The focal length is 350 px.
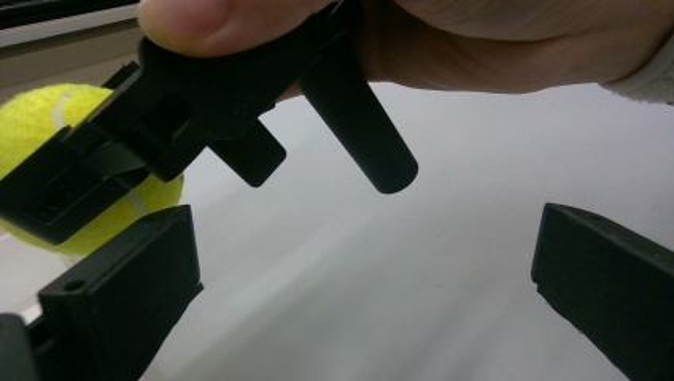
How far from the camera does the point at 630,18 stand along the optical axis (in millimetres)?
86

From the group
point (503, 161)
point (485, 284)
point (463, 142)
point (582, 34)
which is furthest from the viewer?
point (463, 142)

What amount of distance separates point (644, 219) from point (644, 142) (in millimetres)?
139

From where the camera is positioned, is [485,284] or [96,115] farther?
[485,284]

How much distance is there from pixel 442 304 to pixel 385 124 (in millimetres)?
142

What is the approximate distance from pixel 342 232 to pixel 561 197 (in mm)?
196

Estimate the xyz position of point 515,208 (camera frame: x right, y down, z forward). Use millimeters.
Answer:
(154, 15, 296)

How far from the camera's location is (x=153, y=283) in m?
0.082

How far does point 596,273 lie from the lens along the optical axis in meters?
0.083

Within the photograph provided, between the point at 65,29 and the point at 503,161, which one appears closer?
the point at 503,161

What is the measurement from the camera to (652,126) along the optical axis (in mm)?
383

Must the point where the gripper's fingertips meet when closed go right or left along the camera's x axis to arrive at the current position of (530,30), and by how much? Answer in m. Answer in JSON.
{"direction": "right", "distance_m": 0.036}

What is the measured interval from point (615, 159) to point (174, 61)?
1.353ft

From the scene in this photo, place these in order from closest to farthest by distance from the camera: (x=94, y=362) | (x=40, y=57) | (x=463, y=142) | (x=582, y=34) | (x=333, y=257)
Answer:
1. (x=94, y=362)
2. (x=582, y=34)
3. (x=333, y=257)
4. (x=463, y=142)
5. (x=40, y=57)

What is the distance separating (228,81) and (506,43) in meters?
0.072

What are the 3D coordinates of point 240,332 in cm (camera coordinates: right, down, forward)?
(-6.3, 9.3, 22.5)

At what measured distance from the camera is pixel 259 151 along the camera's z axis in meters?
0.103

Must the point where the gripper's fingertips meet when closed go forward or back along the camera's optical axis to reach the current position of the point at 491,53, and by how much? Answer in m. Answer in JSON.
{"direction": "back", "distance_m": 0.020}

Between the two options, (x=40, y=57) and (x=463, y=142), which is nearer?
(x=463, y=142)

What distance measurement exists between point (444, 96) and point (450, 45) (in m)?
0.429

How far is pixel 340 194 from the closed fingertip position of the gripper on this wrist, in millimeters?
219

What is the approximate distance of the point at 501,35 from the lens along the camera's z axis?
3.24 inches

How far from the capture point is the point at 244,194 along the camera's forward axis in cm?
34.8

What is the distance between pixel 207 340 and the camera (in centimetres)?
22.2

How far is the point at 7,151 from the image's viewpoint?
0.097 metres

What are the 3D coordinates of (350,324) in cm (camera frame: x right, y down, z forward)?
(0.9, 8.6, 22.2)

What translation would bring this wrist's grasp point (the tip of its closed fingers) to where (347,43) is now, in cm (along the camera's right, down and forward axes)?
(-0.6, -6.0, 0.9)
